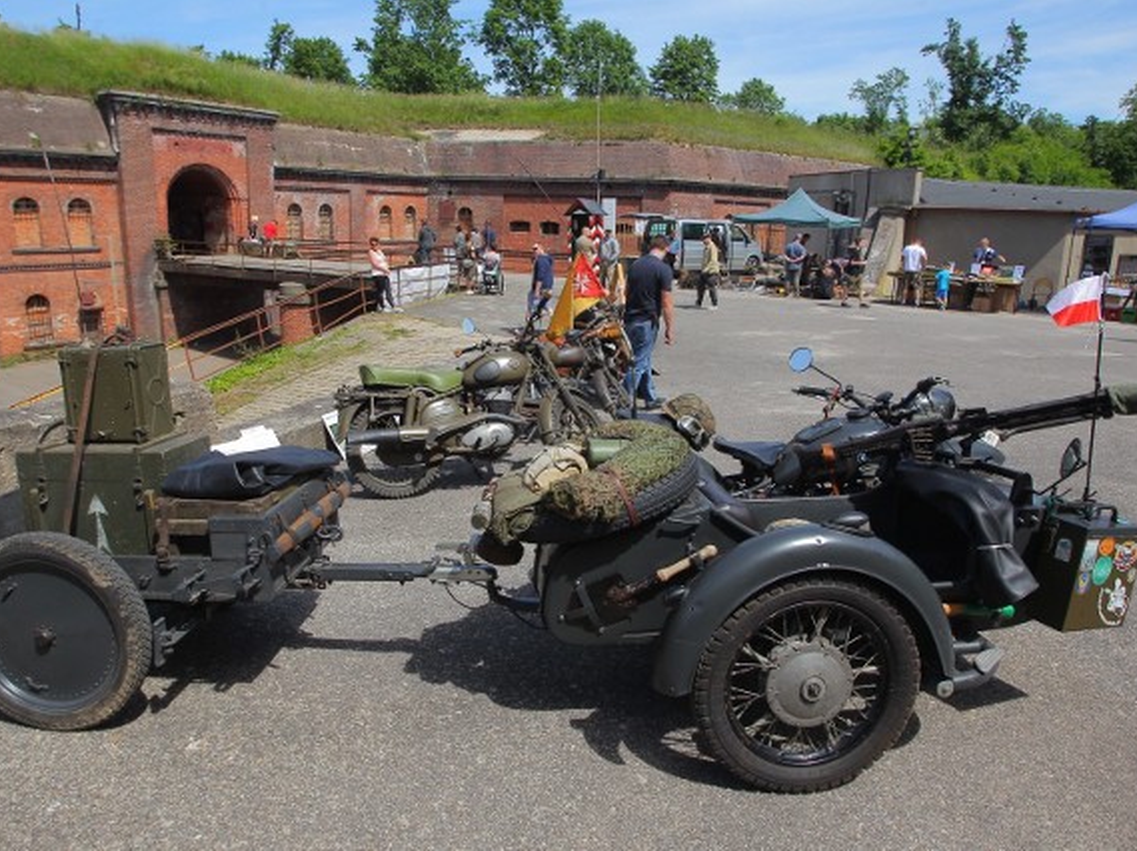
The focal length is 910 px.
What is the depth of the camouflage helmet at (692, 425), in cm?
464.5
